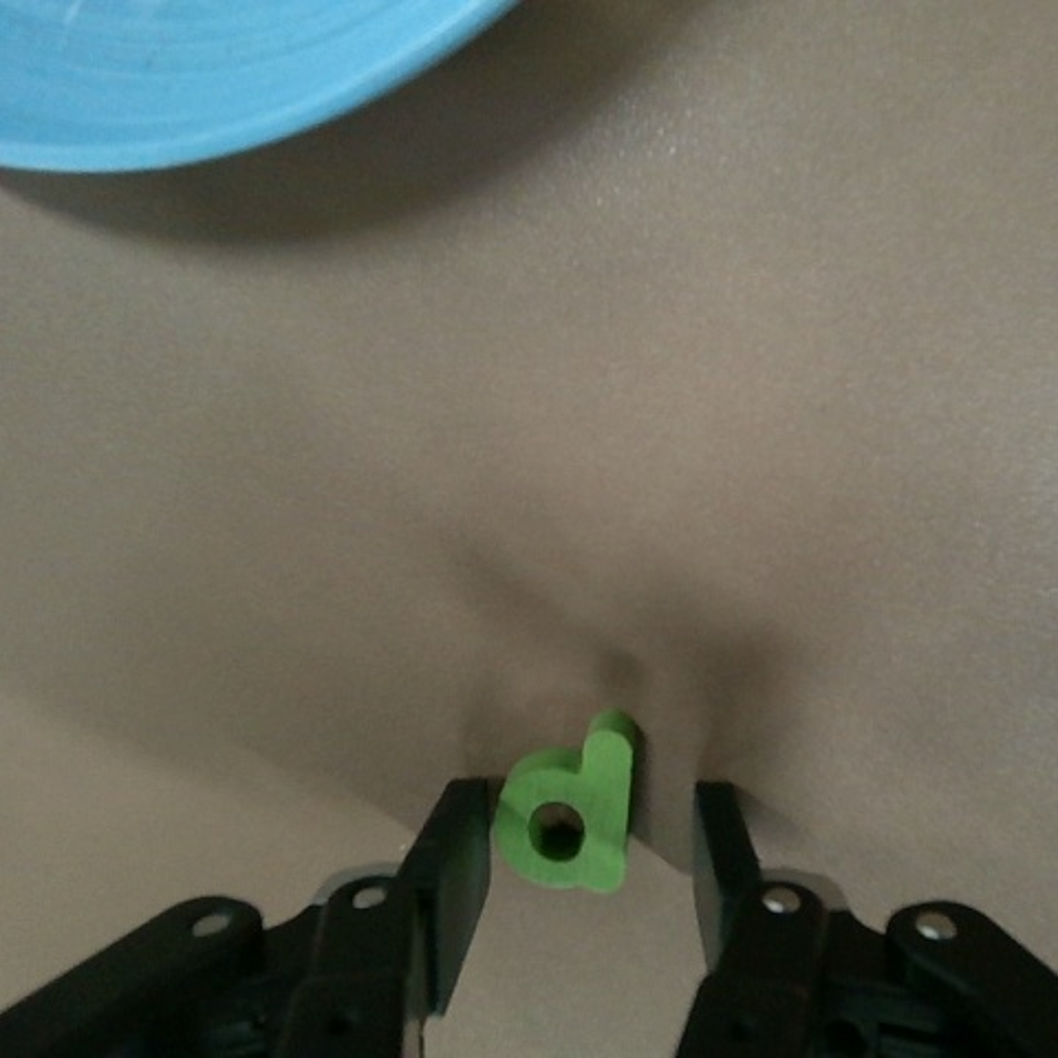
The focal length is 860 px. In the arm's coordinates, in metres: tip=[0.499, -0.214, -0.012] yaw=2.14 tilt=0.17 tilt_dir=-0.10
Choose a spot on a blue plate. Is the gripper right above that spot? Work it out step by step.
Blue plate: at (78, 87)
Where the gripper would land: (588, 861)
Gap right in the picture ≈ -0.066 m
Gap up in the picture ≈ 0.135 m
Picture right, in the arm's axes = (cos(yaw), sin(yaw)) = (cos(2.14), sin(2.14)) = (-0.539, 0.842)
Picture up, in the arm's axes = (-sin(yaw), cos(yaw)) = (-0.842, -0.539)
Move = gap right · picture right + gap up · picture up = -0.066 · (-0.539, 0.842) + 0.135 · (-0.842, -0.539) = (-0.078, -0.128) m
Goal = tip + move = (0.499, -0.214) + (-0.078, -0.128) = (0.421, -0.342) m
Length of the move = √((-0.078)² + (-0.128)²) = 0.150 m
Lined up (within 0.02 m)? 0.150 ≥ 0.02, so no
